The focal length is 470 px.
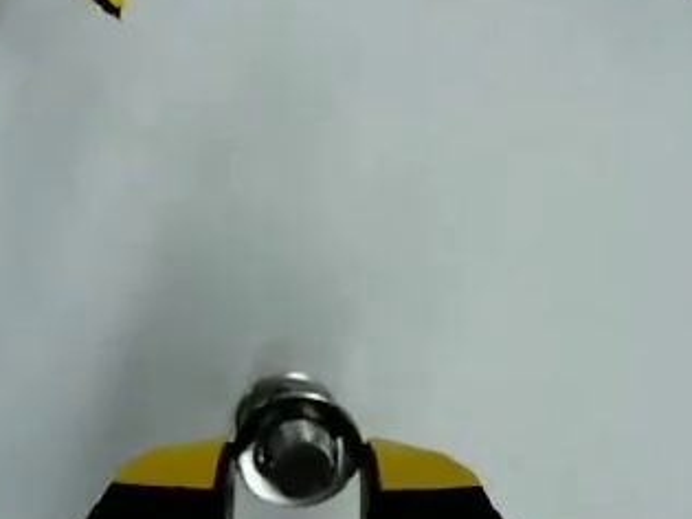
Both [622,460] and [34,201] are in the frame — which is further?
[622,460]

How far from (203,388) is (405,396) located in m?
0.08

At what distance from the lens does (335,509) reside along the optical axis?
16.9 centimetres

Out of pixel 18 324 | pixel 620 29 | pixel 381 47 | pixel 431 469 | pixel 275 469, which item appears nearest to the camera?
pixel 431 469

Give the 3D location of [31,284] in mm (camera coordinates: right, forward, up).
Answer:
(-123, 155, -11)

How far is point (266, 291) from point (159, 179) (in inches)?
2.39

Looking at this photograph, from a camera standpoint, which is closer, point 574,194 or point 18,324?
point 18,324

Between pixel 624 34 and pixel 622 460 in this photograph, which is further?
pixel 624 34

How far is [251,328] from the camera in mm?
170

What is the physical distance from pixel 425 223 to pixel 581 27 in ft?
0.53

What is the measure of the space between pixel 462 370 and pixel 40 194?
0.614 ft

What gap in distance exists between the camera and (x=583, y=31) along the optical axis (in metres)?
0.22

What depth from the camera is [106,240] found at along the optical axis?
16.3 cm

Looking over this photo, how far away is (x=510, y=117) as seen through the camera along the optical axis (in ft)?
0.66

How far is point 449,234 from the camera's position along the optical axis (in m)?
0.19

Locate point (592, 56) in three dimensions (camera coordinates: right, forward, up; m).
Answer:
(0.142, 0.219, 0.110)

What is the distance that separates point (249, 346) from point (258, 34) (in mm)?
131

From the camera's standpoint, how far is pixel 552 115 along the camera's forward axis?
0.21 metres

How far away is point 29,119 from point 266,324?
0.443 feet

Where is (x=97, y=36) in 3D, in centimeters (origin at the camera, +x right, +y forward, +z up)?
(-10.8, 16.9, 10.0)

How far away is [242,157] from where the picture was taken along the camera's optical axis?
17.6 centimetres

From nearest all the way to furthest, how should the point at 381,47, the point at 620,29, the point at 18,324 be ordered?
the point at 18,324 → the point at 381,47 → the point at 620,29

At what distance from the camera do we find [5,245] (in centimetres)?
15.4
